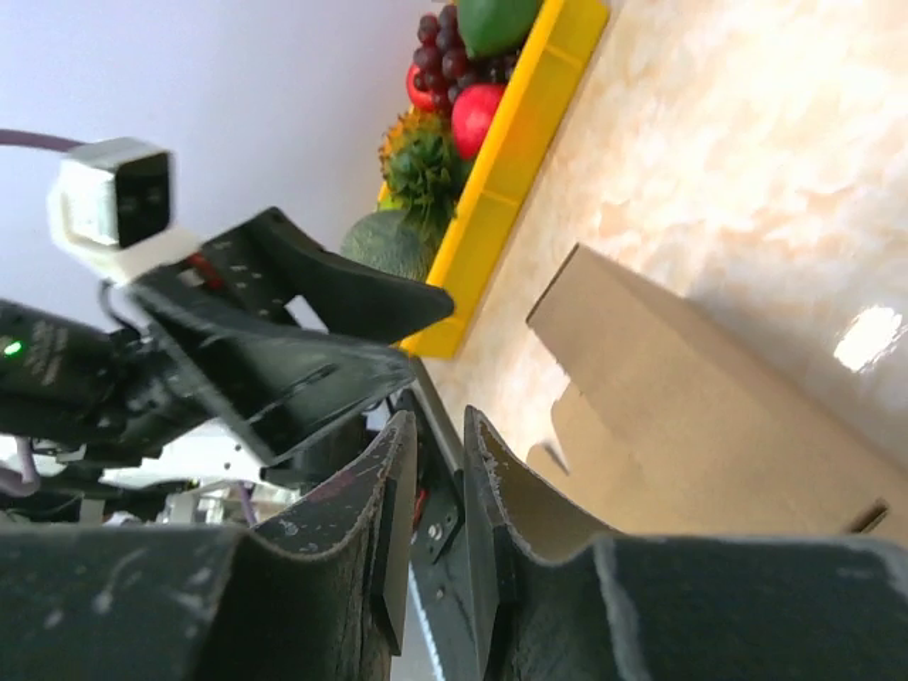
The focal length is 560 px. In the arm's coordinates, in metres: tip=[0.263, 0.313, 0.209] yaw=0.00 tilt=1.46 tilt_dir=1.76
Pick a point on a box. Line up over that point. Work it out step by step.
Box: at (681, 399)
Spot straight below the gripper: (683, 470)
Gap right in the image ≈ 0.005 m
Gap up in the image ≈ 0.026 m
Image right, in the arm's axes = (cos(yaw), sin(yaw)) = (cos(0.00), sin(0.00)) = (1.000, 0.000)
Image up, in the arm's axes = (-sin(yaw), cos(yaw)) = (0.000, 1.000)
Move = gap right × image right + gap up × image up = 0.005 × (1.000, 0.000) + 0.026 × (0.000, 1.000) = (0.005, 0.026) m
New position = tip + move = (0.263, 0.313) + (0.005, 0.026) = (0.268, 0.339) m
Length of the move = √(0.005² + 0.026²) = 0.026 m
Lined up before the move (within 0.02 m)? 0.026 ≥ 0.02, so no
